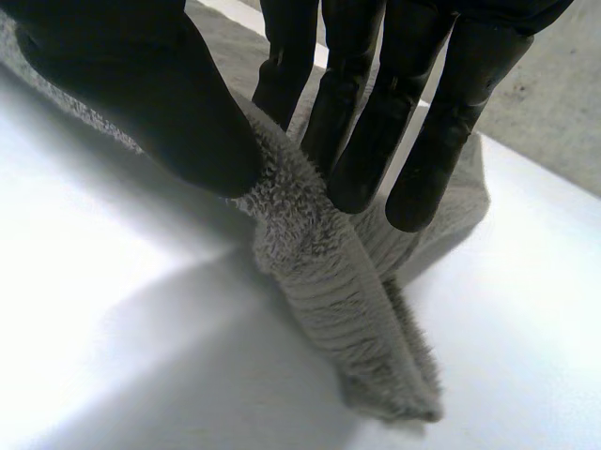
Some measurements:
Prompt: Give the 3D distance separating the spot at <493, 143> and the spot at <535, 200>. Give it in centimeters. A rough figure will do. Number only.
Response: 12

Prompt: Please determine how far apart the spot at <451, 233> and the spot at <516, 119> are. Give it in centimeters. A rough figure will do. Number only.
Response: 31

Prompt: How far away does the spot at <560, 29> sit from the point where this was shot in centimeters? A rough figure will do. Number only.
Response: 47

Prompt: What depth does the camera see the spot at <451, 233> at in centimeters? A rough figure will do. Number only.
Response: 33

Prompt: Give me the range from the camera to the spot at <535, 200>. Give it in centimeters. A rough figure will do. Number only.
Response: 43

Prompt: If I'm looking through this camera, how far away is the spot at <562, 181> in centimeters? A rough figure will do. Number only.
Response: 49

